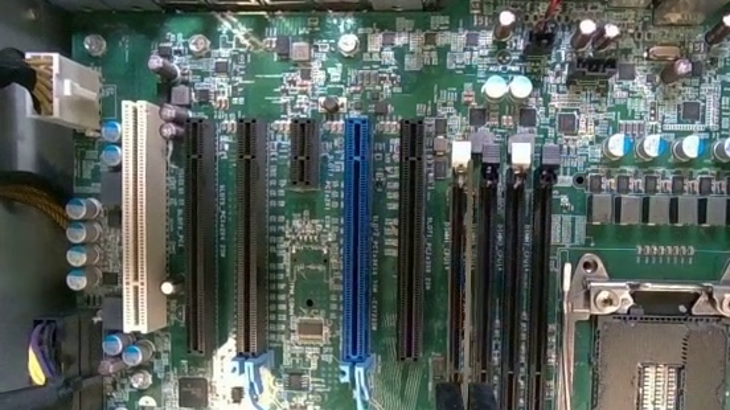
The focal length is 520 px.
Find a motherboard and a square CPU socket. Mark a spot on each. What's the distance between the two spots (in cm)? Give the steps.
Motherboard: at (311, 312), depth ≈ 20.3 cm
Square CPU socket: at (660, 385), depth ≈ 19.7 cm
Offset across the image ≈ 13.7 cm
Depth offset = 20.3 − 19.7 = 0.6 cm
Distance = √(offset across the image² + depth offset²) = √(13.7² + 0.6²) = 13.7 cm
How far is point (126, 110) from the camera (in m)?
0.186
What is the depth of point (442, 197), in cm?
19.8
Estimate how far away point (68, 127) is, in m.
0.199
